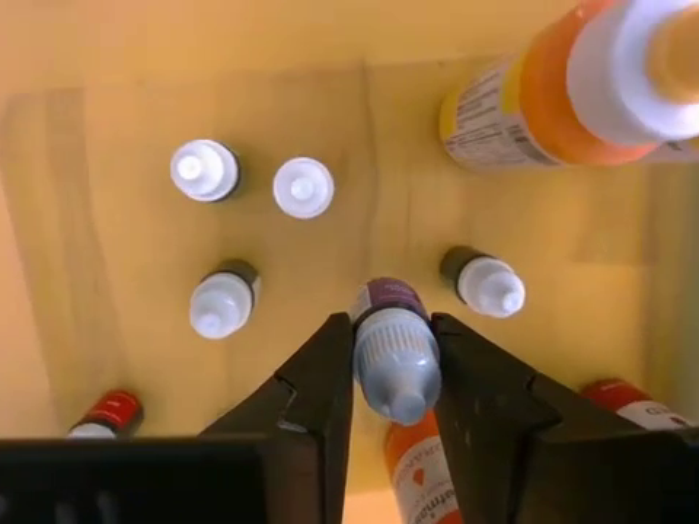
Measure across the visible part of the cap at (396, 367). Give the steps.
Real span ≈ 2.3 cm
Edges: (389, 309), (404, 422)
Span in the image = sqrt((404 - 389)^2 + (422 - 309)^2) = 114 px
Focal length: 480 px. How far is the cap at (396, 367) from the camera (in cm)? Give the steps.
Depth = focal length * real span / span in the image = 480 * 2.3 / 114 = 9.7 cm
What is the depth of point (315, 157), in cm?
17.1
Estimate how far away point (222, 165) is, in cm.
12.7
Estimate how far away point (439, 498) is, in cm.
13.8
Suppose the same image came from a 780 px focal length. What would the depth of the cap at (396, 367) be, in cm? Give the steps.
Depth = focal length * real span / span in the image = 780 * 2.3 / 114 = 15.7 cm
